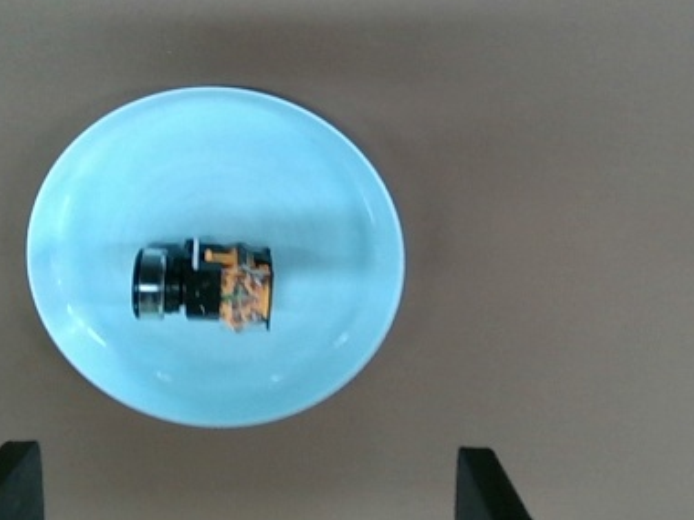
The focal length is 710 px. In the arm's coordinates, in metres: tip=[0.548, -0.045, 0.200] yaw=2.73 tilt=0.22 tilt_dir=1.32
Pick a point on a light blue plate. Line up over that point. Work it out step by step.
Light blue plate: at (227, 166)
Going straight down, the gripper lands at: (260, 195)
Error right in the image ~ -0.016 m
Error up in the image ~ 0.016 m
Image right, in the arm's axes = (cos(yaw), sin(yaw)) = (cos(2.73), sin(2.73)) = (-0.916, 0.400)
Image up, in the arm's axes = (-sin(yaw), cos(yaw)) = (-0.400, -0.916)
Move = error right * image right + error up * image up = -0.016 * (-0.916, 0.400) + 0.016 * (-0.400, -0.916) = (0.008, -0.021) m
New position = tip + move = (0.548, -0.045) + (0.008, -0.021) = (0.556, -0.066) m
Distance to move = sqrt(0.008**2 + (-0.021)**2) = 0.022 m
Lined up already (within 0.02 m)? 0.022 >= 0.02, so no
